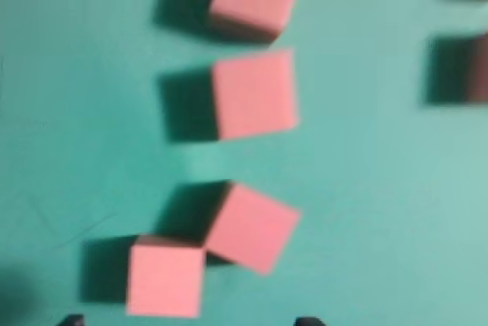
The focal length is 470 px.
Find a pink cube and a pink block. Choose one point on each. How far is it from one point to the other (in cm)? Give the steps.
Pink cube: at (252, 85), depth ≈ 19.7 cm
Pink block: at (250, 232), depth ≈ 20.8 cm
Difference in the image plane ≈ 6.2 cm
Depth difference = 20.8 - 19.7 = 1.1 cm
Straight-line distance = √(difference in the image plane² + depth difference²) = √(6.2² + 1.1²) = 6.3 cm
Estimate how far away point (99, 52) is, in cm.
22.1
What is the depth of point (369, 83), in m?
0.228
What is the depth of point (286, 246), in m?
0.239
